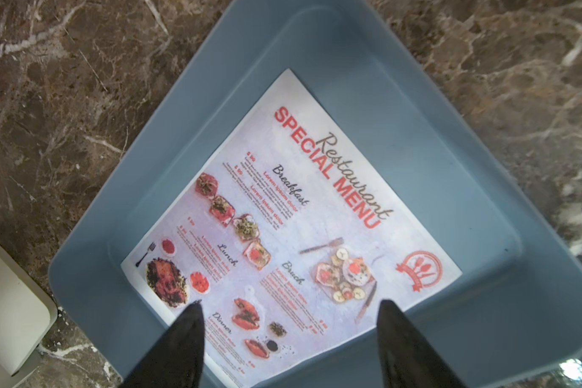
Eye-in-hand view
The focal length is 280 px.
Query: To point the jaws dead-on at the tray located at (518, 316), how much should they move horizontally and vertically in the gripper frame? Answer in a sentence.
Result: Move the gripper 10.5 cm to the right and 3.3 cm down.
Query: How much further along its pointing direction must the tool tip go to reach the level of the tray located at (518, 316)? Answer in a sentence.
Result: Ignoring sideways offset, the tray located at (518, 316) is ahead of the fingertips along the approach axis by 2.4 cm.
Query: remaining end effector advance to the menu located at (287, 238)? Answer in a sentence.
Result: The menu located at (287, 238) lies ahead of the gripper tips, along the gripper axis, by 7.4 cm.
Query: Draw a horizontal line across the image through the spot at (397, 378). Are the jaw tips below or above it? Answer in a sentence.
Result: The jaw tips appear above the spot at (397, 378) in the image.
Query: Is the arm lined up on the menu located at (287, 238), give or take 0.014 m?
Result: no
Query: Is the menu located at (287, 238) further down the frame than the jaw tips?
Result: No.
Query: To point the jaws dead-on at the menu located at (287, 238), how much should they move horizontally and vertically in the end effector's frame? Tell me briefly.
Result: Shift 0.3 cm to the left and 3.4 cm down.
